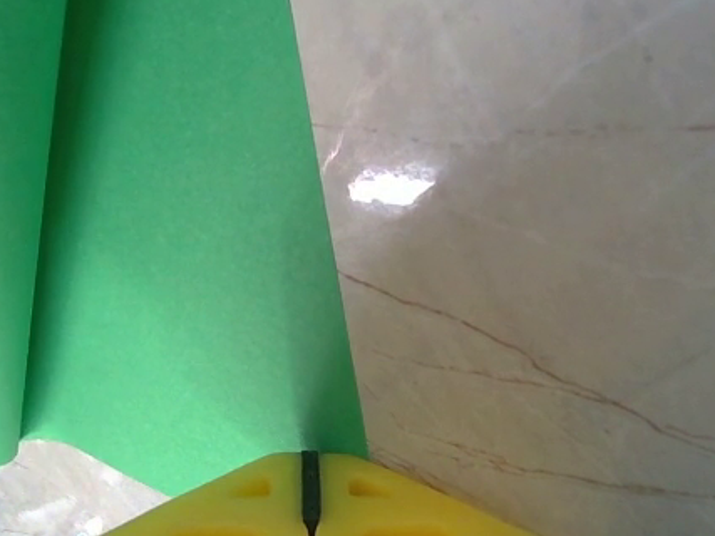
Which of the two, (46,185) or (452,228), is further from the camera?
(46,185)

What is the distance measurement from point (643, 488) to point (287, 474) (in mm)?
40

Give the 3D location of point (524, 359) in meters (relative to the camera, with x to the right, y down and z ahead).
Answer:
(0.016, 0.009, 0.065)

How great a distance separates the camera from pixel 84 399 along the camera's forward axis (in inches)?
4.78

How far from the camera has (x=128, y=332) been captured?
0.100 metres

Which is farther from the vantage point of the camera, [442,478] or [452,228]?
[442,478]

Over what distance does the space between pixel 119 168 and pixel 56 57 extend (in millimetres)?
15

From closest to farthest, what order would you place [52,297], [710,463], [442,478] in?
[710,463]
[442,478]
[52,297]

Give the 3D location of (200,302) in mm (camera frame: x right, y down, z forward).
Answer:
(-21, 5, 86)

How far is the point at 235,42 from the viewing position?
0.061 m

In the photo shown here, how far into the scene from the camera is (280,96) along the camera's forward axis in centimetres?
6.2

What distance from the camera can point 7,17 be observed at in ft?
0.204

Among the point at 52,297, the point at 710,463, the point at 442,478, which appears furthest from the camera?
the point at 52,297

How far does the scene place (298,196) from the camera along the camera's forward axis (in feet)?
0.224

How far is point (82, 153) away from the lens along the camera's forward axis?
3.16 inches

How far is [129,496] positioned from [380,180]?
11.0cm

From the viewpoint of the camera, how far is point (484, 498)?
80mm

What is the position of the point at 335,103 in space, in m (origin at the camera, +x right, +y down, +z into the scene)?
(-0.002, -0.015, 0.060)

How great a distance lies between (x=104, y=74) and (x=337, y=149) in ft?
0.097

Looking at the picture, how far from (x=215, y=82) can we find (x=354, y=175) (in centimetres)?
1.7

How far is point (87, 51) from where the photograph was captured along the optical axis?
70 mm

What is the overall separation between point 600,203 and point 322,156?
26mm
